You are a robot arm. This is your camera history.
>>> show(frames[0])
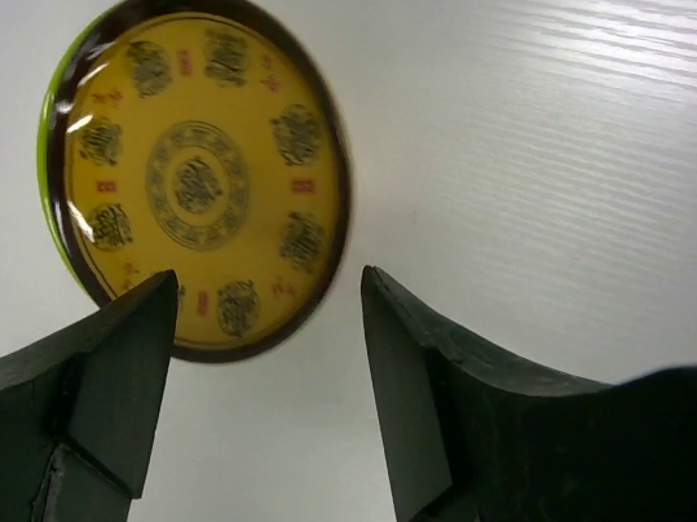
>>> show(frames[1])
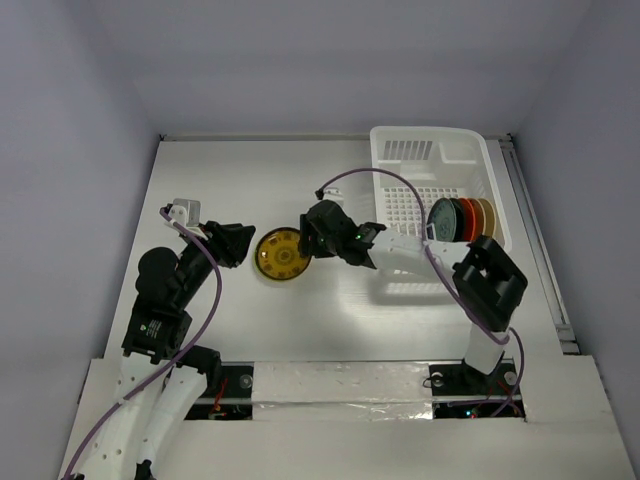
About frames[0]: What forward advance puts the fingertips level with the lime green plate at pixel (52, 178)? 74 mm
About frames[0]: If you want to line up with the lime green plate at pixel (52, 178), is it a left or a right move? left
